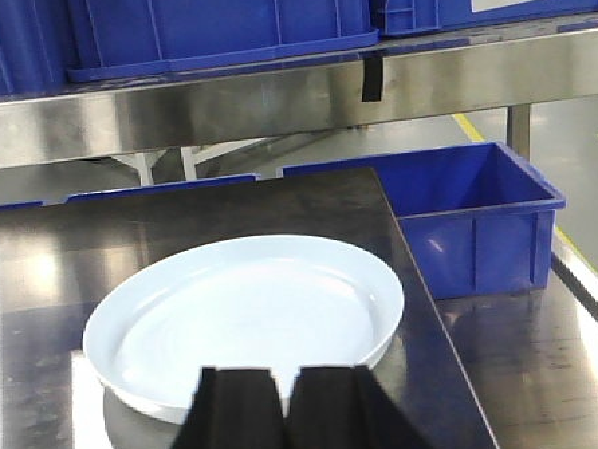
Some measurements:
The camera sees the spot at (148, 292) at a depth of 434 mm.
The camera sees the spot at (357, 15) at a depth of 705 mm.
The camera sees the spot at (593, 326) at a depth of 1085 mm.
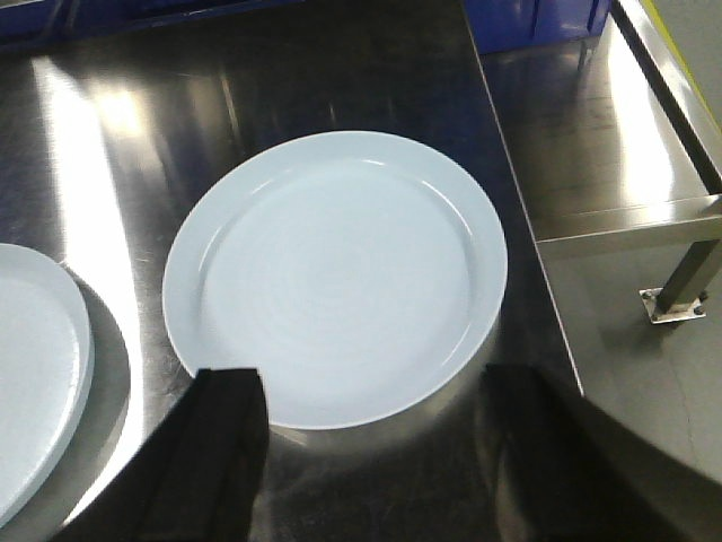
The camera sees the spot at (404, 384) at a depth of 270 mm.
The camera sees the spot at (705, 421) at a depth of 927 mm.
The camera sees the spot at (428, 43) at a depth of 427 mm.
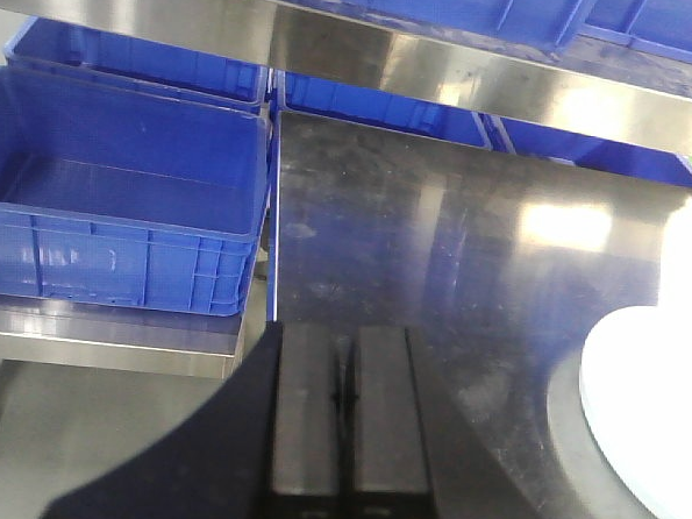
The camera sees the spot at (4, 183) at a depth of 894 mm.
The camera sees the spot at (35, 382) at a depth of 1143 mm.
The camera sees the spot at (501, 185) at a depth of 547 mm.
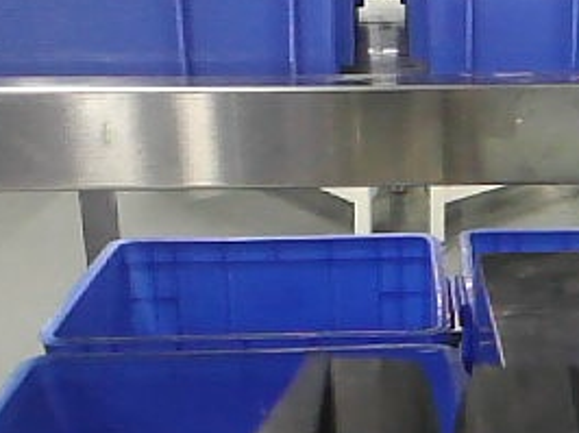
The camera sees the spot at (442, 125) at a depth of 600 mm.
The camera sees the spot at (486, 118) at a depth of 597 mm.
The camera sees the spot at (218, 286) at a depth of 1339 mm.
